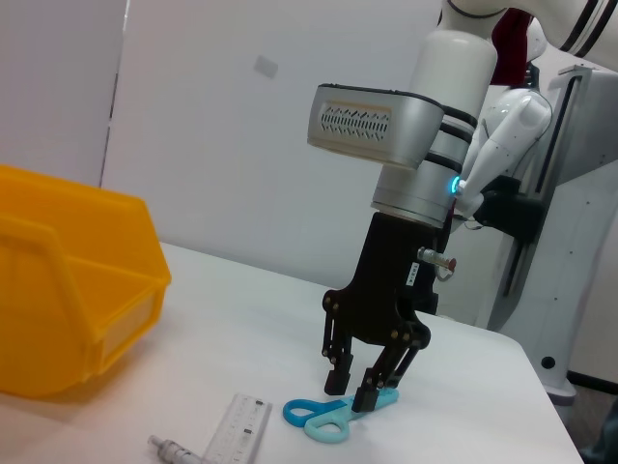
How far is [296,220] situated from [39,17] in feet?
1.28

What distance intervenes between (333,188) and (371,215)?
0.208 ft

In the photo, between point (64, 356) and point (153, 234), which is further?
point (153, 234)

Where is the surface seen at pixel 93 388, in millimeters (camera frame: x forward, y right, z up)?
(417, -147, -108)

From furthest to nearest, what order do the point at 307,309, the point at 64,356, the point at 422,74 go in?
the point at 307,309 > the point at 422,74 > the point at 64,356

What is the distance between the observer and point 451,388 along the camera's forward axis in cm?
55.4

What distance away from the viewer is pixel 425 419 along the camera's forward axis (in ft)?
1.58

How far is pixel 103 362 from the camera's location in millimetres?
382

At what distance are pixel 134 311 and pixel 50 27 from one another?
1.320ft

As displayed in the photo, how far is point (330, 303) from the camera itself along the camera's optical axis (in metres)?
0.45

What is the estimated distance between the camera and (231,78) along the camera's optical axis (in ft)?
2.58

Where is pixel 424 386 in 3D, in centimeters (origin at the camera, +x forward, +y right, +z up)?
(54.5, 11.2, -14.0)

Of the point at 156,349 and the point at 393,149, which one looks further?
the point at 156,349

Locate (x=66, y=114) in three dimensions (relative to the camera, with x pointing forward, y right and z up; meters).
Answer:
(0.735, -0.293, 0.149)

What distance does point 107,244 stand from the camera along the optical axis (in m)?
0.48

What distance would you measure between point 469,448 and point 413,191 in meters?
0.20

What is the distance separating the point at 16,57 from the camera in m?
0.64

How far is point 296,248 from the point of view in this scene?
0.82m

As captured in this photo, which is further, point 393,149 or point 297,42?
point 297,42

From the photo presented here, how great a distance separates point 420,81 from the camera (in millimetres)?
434

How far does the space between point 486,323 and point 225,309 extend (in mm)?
1664

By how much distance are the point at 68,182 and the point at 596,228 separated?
1.80 meters

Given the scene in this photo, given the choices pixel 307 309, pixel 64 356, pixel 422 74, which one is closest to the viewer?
pixel 64 356
